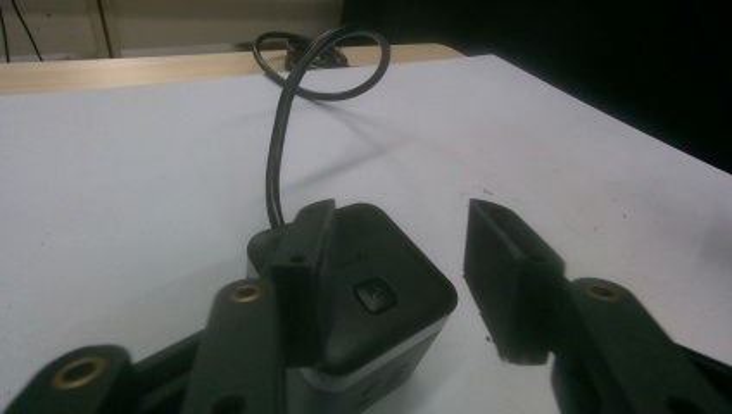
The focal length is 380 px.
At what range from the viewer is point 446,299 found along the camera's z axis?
5.13 inches

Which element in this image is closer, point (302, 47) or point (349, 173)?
point (349, 173)

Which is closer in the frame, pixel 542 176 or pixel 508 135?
pixel 542 176

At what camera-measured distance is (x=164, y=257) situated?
185 millimetres

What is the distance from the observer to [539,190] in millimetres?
312

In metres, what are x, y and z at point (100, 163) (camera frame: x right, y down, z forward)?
(-0.159, -0.027, 0.223)

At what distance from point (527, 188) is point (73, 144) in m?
0.325

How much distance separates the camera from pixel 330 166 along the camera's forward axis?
272 millimetres

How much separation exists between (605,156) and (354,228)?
0.365 metres

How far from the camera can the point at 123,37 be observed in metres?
1.191

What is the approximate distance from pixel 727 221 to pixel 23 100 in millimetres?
582

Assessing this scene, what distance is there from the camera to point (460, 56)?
583 millimetres

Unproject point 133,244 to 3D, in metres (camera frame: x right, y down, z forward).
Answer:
(-0.116, 0.018, 0.186)

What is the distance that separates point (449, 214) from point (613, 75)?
0.584 meters

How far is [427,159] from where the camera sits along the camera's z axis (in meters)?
0.309

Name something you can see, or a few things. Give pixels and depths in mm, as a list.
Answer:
- black cube power socket [372,302]: 121 mm

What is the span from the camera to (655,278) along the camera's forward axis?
261mm

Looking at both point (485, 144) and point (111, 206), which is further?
point (485, 144)
